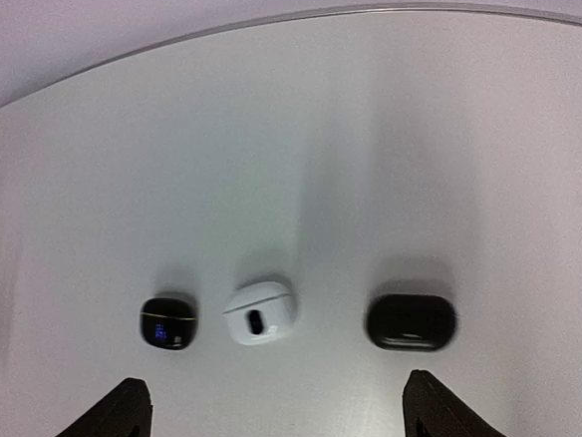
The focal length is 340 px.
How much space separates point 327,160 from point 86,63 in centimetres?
43.9

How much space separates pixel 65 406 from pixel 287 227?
347 millimetres

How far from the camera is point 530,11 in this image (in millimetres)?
273

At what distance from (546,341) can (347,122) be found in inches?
9.70

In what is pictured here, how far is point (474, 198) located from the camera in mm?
244

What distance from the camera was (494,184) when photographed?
0.792ft

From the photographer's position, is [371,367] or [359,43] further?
[359,43]

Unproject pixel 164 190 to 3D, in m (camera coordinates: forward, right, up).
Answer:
(0.328, -0.127, 0.029)

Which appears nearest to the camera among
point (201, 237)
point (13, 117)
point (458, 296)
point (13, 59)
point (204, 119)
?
point (458, 296)

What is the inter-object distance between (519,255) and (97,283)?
40.4 centimetres

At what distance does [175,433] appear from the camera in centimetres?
26.4

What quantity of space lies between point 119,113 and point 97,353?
0.949 feet

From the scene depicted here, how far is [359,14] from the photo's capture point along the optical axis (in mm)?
318

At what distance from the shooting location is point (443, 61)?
27.8 centimetres

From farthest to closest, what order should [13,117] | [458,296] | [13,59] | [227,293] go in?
1. [13,117]
2. [13,59]
3. [227,293]
4. [458,296]

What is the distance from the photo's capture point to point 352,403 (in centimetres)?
23.3

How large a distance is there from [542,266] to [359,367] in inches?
6.45

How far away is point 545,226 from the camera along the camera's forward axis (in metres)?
0.221

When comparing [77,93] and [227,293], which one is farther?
[77,93]

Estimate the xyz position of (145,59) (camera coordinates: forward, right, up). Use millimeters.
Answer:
(395, -192, 213)

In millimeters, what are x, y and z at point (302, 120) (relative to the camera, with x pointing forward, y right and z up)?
(303, 11, 89)

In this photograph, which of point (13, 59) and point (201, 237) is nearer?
point (201, 237)

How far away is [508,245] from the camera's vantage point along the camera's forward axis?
22.8 centimetres
